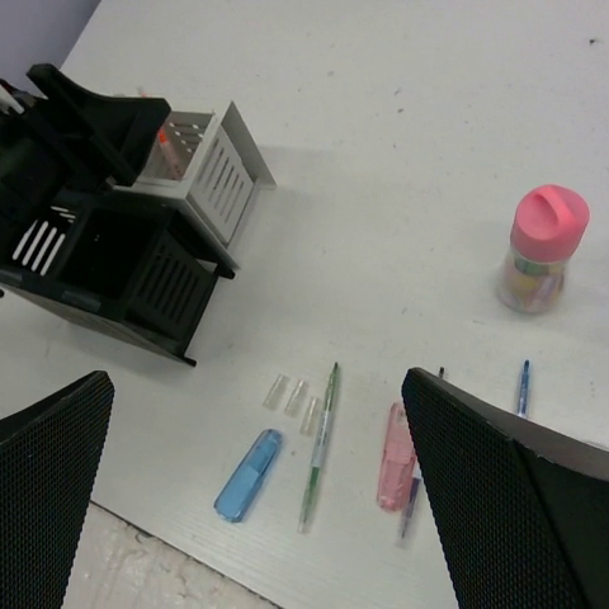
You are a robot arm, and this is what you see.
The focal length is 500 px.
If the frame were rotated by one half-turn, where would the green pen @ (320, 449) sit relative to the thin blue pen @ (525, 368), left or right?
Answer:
right
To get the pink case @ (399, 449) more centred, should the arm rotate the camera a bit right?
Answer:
yes
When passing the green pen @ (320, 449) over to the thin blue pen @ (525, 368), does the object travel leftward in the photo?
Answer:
no
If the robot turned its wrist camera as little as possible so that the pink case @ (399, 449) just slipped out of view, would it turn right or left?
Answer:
left
